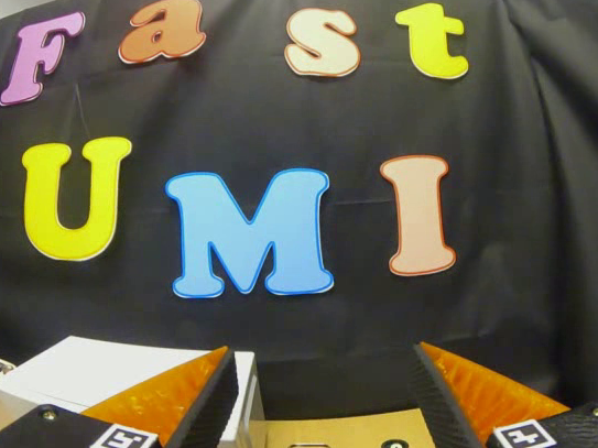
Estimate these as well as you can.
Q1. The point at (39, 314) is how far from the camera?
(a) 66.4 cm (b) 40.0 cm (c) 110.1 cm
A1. (a) 66.4 cm

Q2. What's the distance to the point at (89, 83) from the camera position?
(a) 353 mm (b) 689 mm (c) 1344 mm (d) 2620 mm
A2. (b) 689 mm

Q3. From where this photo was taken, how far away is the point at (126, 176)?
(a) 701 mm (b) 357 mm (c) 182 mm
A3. (a) 701 mm

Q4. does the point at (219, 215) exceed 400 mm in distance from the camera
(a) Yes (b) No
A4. (a) Yes

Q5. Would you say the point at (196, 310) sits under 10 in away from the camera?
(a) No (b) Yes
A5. (a) No

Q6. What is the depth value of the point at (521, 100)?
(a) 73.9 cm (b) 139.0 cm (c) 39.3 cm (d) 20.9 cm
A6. (a) 73.9 cm

